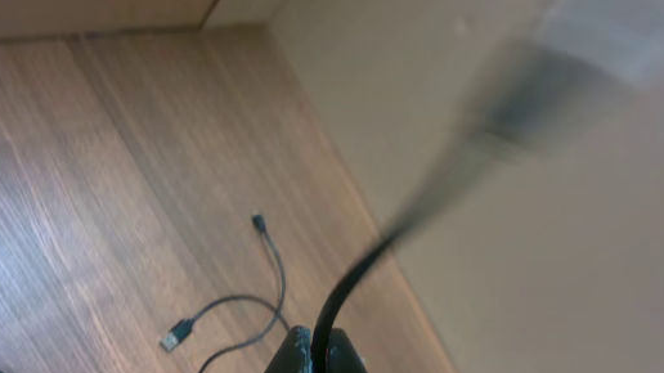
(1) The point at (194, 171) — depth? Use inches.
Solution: 18.2
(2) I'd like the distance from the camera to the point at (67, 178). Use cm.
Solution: 37.9
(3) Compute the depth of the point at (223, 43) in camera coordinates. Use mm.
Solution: 563
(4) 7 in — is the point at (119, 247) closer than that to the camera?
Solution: nope
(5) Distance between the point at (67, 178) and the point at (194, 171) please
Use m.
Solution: 0.125
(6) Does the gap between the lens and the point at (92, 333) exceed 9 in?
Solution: yep
